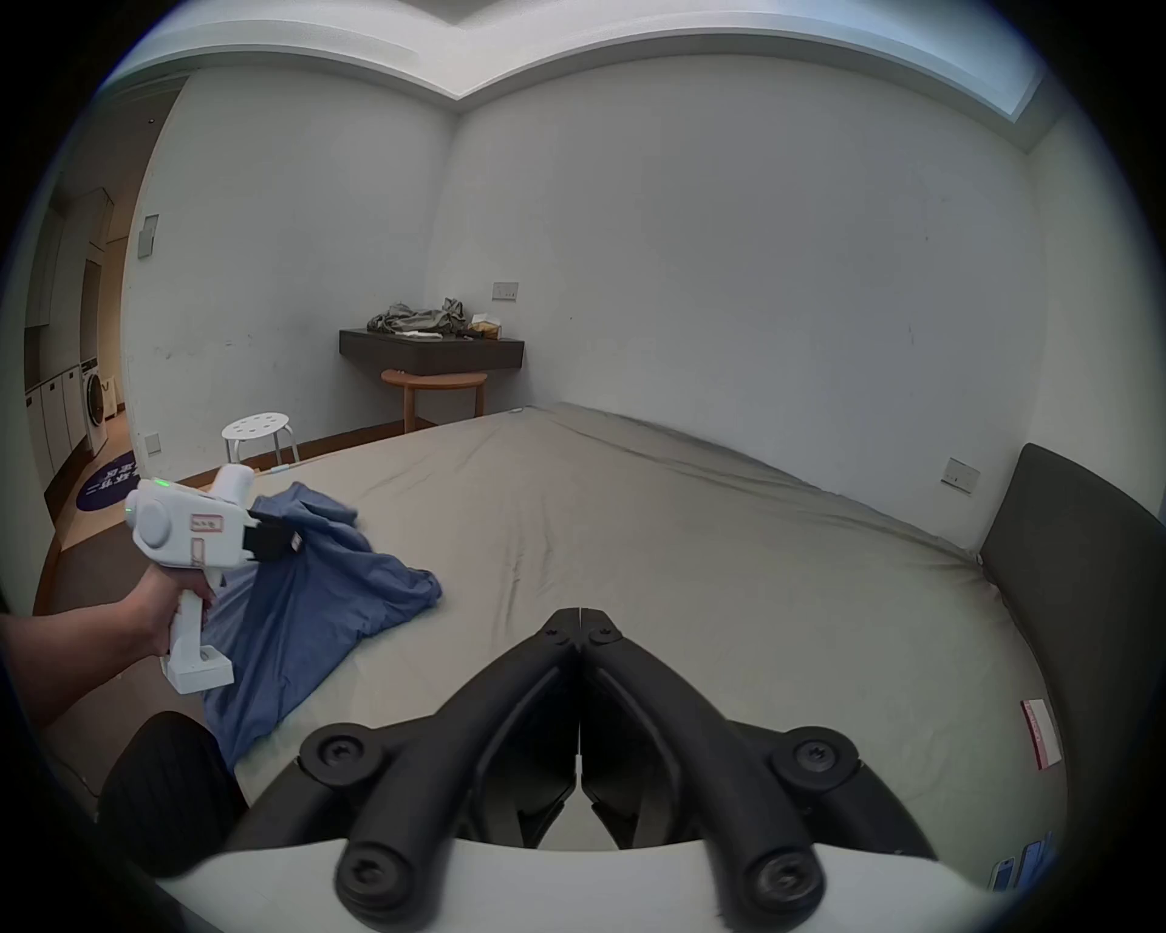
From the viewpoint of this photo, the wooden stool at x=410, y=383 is 111.9 cm away.
